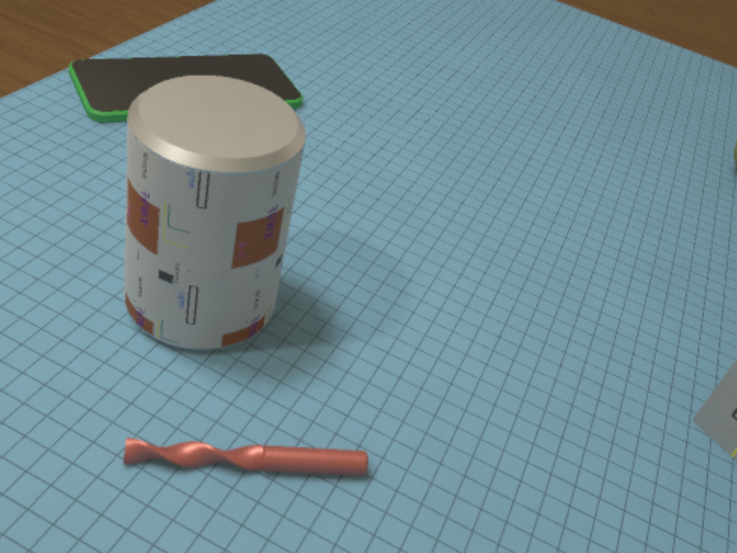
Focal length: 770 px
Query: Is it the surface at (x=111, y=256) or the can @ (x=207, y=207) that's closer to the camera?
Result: It's the can @ (x=207, y=207).
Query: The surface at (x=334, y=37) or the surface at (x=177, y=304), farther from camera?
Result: The surface at (x=334, y=37), by depth.
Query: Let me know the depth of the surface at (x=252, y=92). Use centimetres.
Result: The depth is 34.1 centimetres.
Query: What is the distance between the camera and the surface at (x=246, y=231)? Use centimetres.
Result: 32.4 centimetres from the camera.
